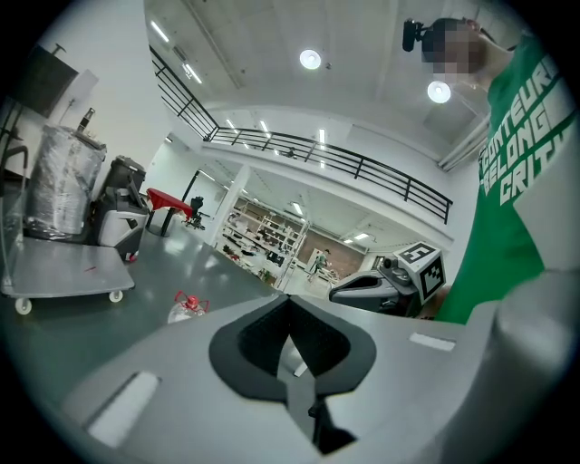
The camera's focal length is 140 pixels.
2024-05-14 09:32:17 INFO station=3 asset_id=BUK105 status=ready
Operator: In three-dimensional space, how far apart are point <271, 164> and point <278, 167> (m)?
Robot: 0.22 m
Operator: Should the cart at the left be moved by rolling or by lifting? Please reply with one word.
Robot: Rolling
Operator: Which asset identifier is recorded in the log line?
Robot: The recorded asset identifier is BUK105.
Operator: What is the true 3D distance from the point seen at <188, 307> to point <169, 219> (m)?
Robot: 2.47 m
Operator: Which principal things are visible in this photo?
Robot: The photo shows a gripper, a wheeled cart, a wrapped cylindrical item, shelving, a black railing and a person in a green shirt.
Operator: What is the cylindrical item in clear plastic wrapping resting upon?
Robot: It is resting on the flat wheeled cart at the left.
